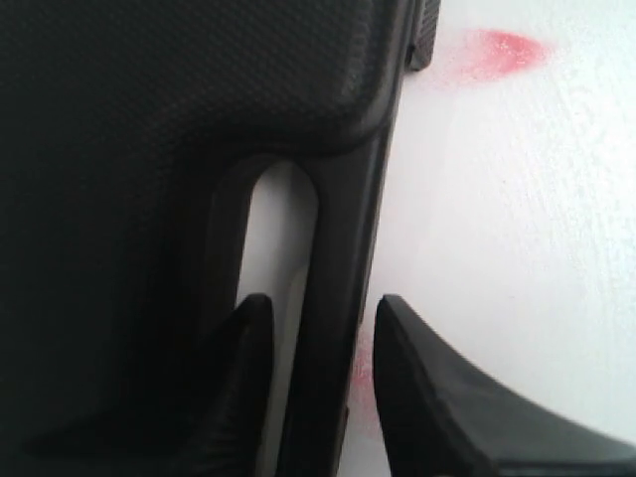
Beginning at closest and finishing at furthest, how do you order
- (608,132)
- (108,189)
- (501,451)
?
(501,451) < (108,189) < (608,132)

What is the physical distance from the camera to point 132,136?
0.10 m

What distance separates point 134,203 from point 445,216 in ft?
0.29

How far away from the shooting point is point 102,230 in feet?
0.35

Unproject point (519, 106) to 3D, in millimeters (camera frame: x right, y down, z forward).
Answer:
(59, -33, 144)

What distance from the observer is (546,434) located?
0.06 m

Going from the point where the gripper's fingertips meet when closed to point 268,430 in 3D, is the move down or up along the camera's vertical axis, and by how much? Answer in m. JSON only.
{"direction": "down", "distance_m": 0.035}

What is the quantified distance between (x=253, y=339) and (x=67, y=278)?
0.153ft

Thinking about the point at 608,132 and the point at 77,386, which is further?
the point at 608,132

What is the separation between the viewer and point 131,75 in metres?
0.10

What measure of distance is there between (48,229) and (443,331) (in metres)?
0.11

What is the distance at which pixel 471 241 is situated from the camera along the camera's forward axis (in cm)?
14.8

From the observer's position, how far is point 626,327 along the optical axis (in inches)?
5.53

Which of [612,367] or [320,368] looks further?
[612,367]

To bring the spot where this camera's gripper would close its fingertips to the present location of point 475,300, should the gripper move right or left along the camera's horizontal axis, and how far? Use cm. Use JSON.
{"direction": "right", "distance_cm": 4.6}

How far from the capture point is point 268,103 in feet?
0.33

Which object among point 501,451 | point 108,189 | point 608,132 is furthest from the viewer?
point 608,132

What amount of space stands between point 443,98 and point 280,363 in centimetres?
9.7

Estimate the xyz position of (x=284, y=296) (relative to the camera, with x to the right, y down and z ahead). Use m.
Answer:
(-0.010, 0.025, 0.158)

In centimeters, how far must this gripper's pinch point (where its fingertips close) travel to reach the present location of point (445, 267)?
5.1

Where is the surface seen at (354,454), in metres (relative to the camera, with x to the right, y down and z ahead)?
(0.012, 0.075, 0.157)

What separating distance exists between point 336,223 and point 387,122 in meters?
0.03

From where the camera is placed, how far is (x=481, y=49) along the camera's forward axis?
145 millimetres

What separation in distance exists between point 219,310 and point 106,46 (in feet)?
0.23

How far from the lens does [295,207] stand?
6.16 inches

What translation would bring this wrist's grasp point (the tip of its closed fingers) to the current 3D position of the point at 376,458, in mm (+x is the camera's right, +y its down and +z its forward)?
(17, 42, 36)

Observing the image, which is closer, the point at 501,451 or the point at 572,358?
the point at 501,451
